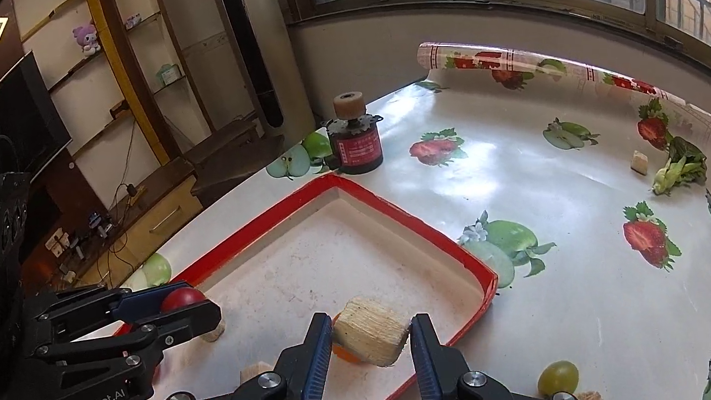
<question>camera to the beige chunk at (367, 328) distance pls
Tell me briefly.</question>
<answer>Its depth is about 115 millimetres.</answer>
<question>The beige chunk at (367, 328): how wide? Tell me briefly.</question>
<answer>The beige chunk at (367, 328): about 29 millimetres.</answer>
